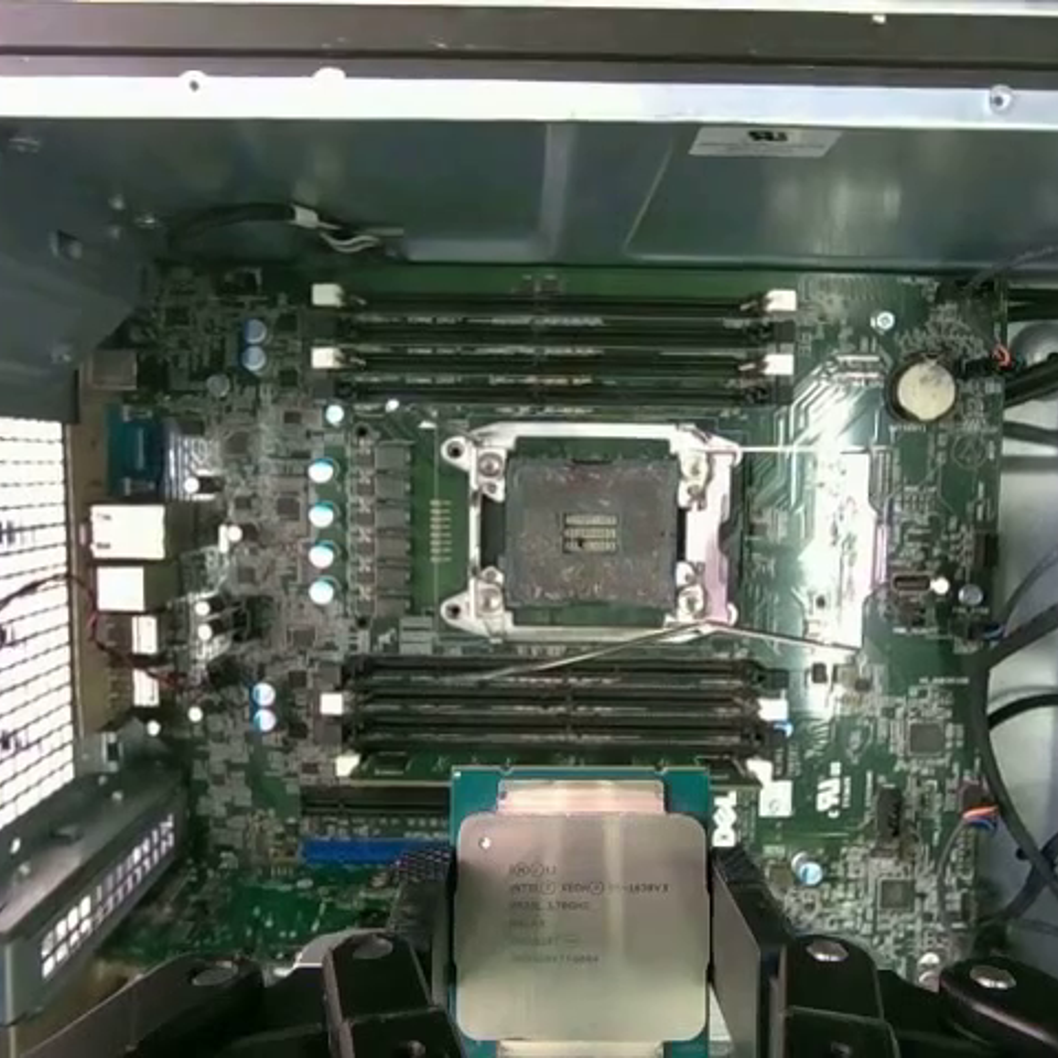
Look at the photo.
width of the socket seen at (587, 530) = 0.086 m
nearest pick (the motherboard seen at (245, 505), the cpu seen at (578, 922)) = the cpu
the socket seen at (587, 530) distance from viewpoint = 0.302 m
